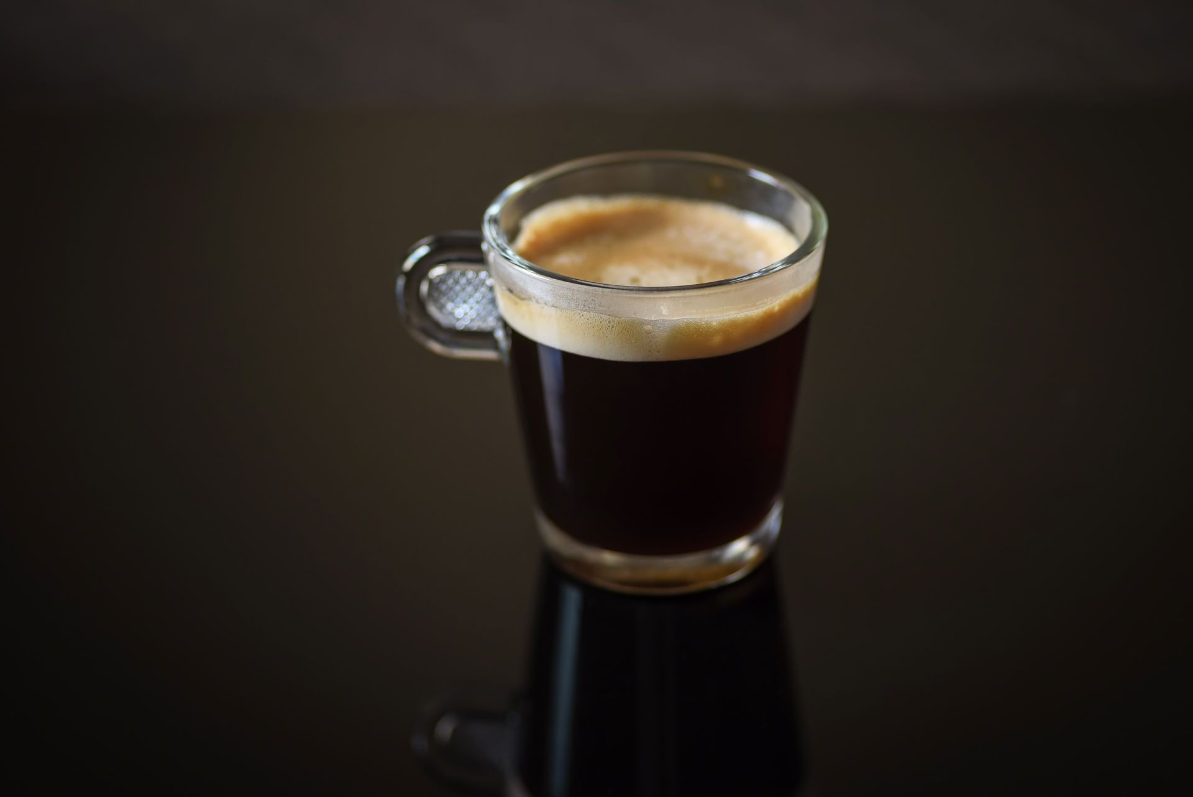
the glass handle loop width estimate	1.9cm
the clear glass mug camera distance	33.9cm
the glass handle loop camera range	37.5cm
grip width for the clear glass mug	5.9cm
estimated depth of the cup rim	38.4cm
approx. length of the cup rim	6.3cm
